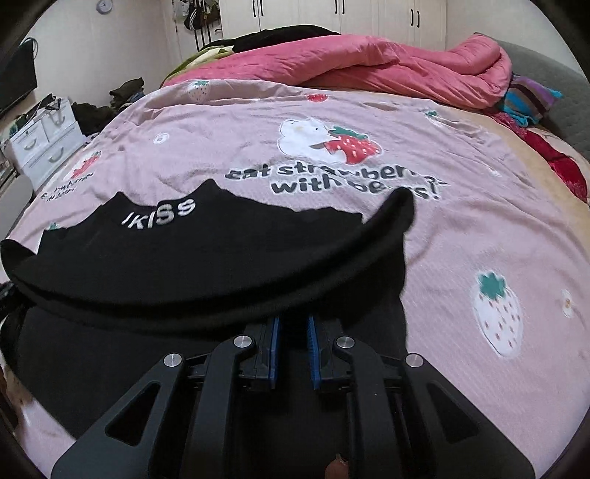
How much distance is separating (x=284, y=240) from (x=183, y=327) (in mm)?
88

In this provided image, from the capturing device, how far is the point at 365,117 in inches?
13.93

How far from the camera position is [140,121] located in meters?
0.416

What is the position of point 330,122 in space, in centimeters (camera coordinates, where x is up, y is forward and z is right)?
(19.9, 33.5, 6.2)

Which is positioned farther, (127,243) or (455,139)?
(455,139)

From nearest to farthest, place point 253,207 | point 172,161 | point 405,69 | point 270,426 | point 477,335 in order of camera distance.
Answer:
1. point 270,426
2. point 477,335
3. point 253,207
4. point 172,161
5. point 405,69

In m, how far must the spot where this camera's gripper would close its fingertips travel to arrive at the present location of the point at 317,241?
0.047

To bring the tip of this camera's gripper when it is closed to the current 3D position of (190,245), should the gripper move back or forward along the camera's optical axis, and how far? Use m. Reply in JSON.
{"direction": "forward", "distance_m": 0.034}

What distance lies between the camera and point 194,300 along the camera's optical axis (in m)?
0.119

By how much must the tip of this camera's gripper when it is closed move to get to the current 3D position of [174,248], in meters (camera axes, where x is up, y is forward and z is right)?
(0.032, 0.033, -0.096)

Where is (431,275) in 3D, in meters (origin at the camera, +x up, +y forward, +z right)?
(-0.025, 0.148, 0.105)

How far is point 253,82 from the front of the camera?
1.496ft

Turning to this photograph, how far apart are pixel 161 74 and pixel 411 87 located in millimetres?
2976

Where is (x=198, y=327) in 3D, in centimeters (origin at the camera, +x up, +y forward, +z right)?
(-4.8, 11.2, -5.3)

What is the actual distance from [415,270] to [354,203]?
0.082 m

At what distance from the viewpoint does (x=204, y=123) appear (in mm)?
357

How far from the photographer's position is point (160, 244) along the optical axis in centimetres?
16.8

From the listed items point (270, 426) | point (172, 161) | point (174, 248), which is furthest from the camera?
point (172, 161)

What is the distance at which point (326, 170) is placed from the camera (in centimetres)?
23.8

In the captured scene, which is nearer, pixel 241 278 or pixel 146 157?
pixel 241 278

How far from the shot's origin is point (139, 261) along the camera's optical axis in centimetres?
15.4

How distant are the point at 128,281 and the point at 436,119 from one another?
588mm

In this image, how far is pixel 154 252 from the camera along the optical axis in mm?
161

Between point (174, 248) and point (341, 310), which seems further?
point (174, 248)

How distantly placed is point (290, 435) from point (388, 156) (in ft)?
0.973

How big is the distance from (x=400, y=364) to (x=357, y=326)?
0.048 metres

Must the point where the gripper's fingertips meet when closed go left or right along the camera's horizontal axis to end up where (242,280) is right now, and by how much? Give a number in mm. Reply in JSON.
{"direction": "left", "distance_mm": 29}
